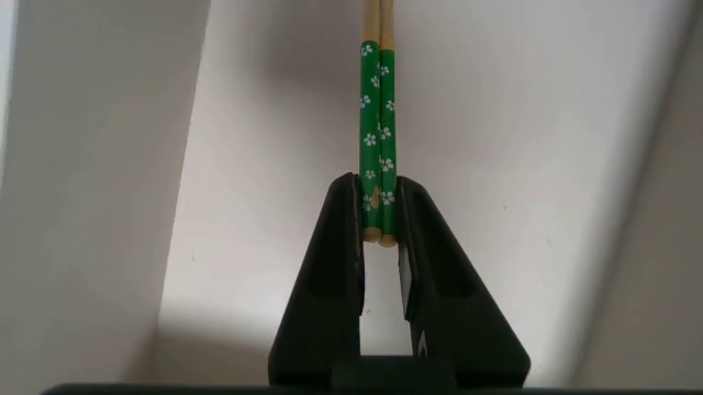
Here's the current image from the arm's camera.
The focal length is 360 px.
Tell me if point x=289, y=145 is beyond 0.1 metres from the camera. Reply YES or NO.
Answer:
YES.
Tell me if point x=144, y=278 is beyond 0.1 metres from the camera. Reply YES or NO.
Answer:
YES.
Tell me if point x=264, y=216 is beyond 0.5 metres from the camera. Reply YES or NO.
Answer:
NO.
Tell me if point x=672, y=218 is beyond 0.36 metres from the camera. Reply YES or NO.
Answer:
NO.
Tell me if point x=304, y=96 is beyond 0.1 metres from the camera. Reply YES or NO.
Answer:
YES.
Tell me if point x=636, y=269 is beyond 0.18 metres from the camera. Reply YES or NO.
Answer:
YES.
